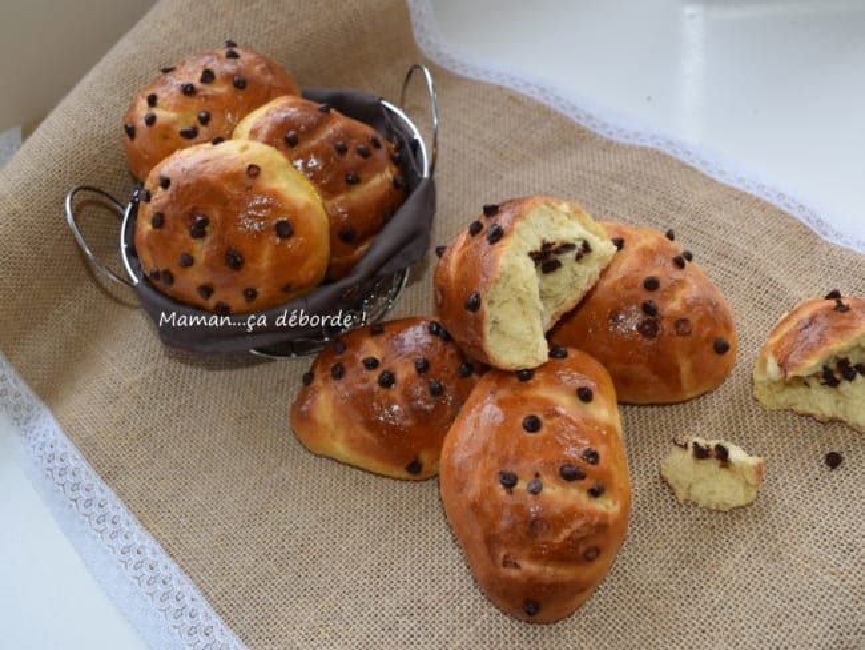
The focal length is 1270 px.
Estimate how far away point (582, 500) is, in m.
0.477
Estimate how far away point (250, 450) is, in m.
0.572
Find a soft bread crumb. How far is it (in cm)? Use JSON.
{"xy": [712, 473], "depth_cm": 52.2}
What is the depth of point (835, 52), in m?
0.703
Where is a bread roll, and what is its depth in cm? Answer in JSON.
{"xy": [539, 484], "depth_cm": 47.4}
